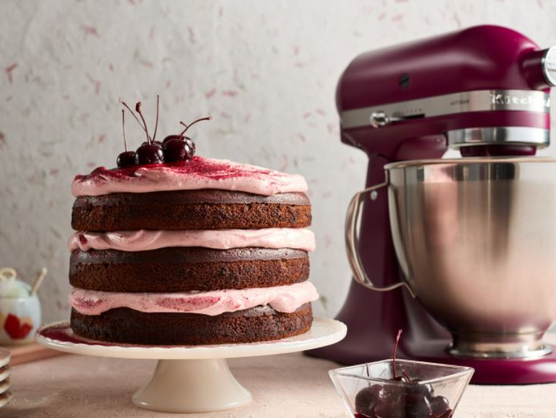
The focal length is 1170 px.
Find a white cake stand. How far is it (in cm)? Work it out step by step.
Location: (191, 365)
Edge pixels: (43, 345), (342, 338)
Size in the image = √((342 - 43)² + (345 - 338)²) = 299 px
Physical size ≈ 27.7 cm
Depth = focal length × physical size / size in the image = 1170 × 27.7 / 299 = 108.4 cm
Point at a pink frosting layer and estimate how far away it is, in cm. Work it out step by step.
Location: (194, 240)
Edge pixels: (69, 240), (313, 238)
Size in the image = √((313 - 69)² + (240 - 238)²) = 244 px
Physical size ≈ 22.0 cm
Depth = focal length × physical size / size in the image = 1170 × 22.0 / 244 = 105.5 cm
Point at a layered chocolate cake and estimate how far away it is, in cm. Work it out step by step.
Location: (190, 254)
Edge pixels: (71, 254), (313, 247)
Size in the image = √((313 - 71)² + (254 - 247)²) = 242 px
Physical size ≈ 21.8 cm
Depth = focal length × physical size / size in the image = 1170 × 21.8 / 242 = 105.4 cm
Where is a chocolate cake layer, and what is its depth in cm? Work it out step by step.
Location: (192, 326)
Edge pixels: (71, 326), (311, 324)
Size in the image = √((311 - 71)² + (326 - 324)²) = 240 px
Physical size ≈ 21.5 cm
Depth = focal length × physical size / size in the image = 1170 × 21.5 / 240 = 104.8 cm
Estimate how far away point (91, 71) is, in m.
1.50
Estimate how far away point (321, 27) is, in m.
1.53
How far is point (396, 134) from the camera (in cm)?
127.1
